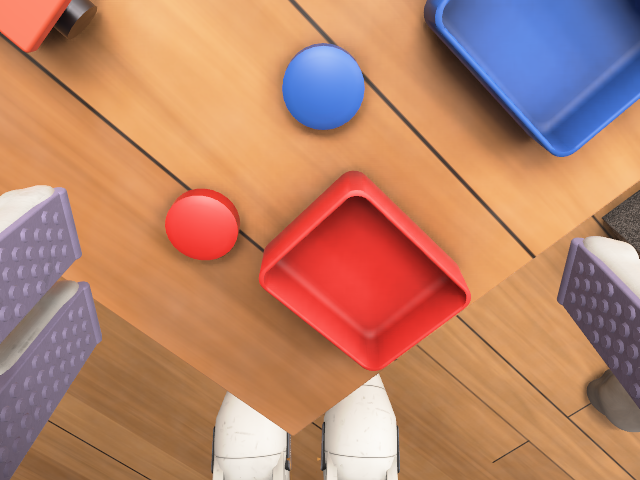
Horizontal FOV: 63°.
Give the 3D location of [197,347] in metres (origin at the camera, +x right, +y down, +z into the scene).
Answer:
(-0.088, 0.077, 0.374)

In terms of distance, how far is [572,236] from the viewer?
1.21m

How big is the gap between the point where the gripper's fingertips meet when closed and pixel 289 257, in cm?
20.5

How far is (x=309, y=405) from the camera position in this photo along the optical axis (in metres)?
0.40

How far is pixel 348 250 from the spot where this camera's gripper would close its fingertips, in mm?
202

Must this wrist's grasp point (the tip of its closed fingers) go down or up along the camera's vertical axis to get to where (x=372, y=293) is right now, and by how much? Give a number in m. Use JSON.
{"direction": "down", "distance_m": 0.029}

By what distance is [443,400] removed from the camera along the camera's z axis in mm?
1446

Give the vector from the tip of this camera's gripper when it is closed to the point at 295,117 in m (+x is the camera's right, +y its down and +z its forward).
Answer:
(-0.014, -0.074, 0.153)

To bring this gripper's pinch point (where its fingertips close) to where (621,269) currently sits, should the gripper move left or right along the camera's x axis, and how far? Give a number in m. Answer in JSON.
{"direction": "right", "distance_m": 0.064}

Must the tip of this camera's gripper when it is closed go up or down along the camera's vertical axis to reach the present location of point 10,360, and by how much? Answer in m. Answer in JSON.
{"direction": "down", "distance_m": 0.018}

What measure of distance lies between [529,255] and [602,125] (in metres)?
0.10

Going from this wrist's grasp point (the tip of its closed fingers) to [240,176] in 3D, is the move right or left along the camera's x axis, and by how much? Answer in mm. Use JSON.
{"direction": "left", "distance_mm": 49}

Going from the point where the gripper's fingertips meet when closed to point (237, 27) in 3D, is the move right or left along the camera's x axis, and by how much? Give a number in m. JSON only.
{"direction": "left", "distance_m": 0.044}

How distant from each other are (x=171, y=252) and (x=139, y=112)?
0.09 m

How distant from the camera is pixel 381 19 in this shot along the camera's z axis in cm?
27.4

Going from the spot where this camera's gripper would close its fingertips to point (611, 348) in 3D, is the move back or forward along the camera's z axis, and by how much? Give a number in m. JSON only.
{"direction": "back", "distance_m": 0.022}

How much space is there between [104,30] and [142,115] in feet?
0.15

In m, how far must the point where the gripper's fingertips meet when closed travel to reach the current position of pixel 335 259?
0.20

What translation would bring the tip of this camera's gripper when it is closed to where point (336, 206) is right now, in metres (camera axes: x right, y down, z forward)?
(0.008, -0.025, 0.151)

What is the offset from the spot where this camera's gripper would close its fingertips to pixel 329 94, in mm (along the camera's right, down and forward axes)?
(4, -84, 145)
